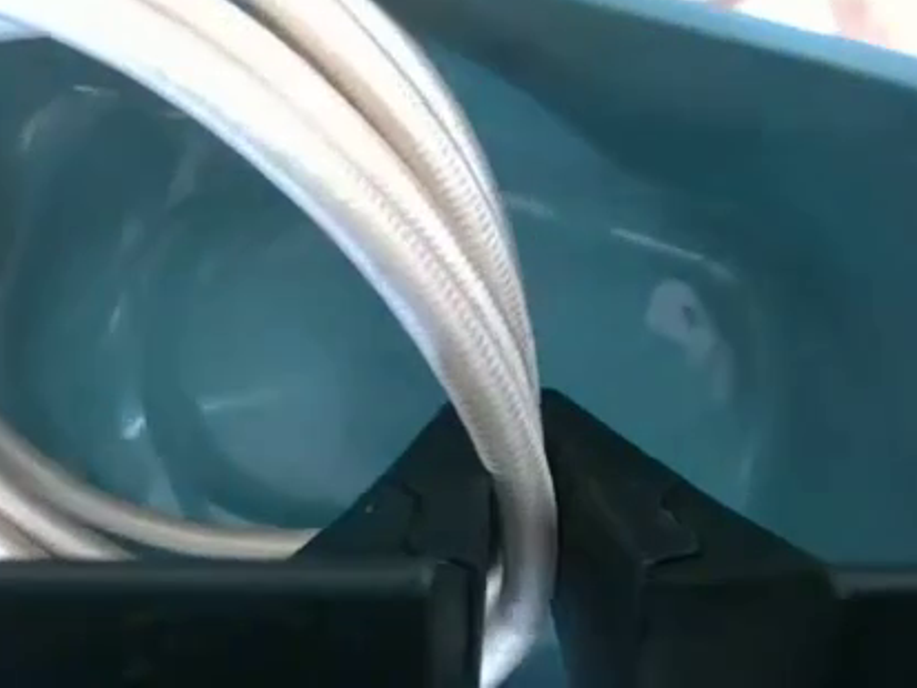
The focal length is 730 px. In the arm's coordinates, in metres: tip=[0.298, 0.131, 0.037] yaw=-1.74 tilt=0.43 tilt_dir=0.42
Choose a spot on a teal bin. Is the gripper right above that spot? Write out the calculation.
Teal bin: pixel (123, 258)
Spot straight below the gripper: (545, 375)
Offset right in the picture ≈ -0.093 m
Offset up in the picture ≈ 0.025 m
Picture right, in the arm's axes = (cos(yaw), sin(yaw)) = (cos(-1.74), sin(-1.74)) = (-0.168, -0.986)
Picture up, in the arm's axes = (-sin(yaw), cos(yaw)) = (0.986, -0.168)
Move = offset right * picture right + offset up * picture up = -0.093 * (-0.168, -0.986) + 0.025 * (0.986, -0.168) = (0.040, 0.087) m
Goal = tip + move = (0.298, 0.131) + (0.040, 0.087) = (0.338, 0.218) m
Length of the move = sqrt(0.040^2 + 0.087^2) = 0.096 m
Lined up (within 0.02 m)? 0.096 >= 0.02, so no
